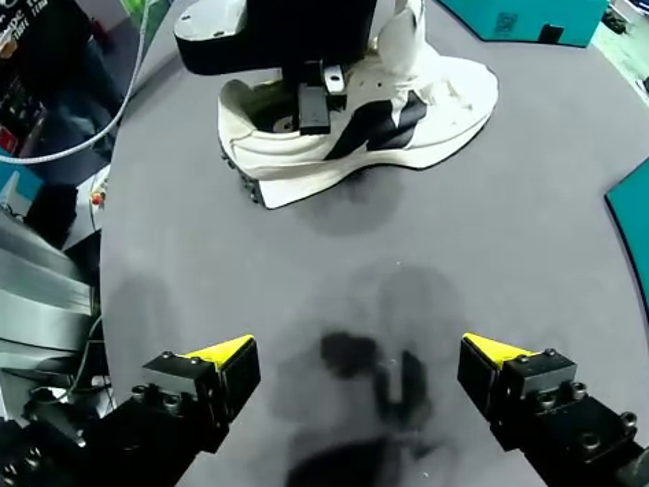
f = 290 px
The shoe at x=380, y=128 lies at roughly 22.6 cm from the camera.
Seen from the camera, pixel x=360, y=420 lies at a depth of 20.8 cm.
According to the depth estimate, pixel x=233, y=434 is 21.7 cm from the camera.
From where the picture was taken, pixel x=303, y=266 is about 25.8 cm away.
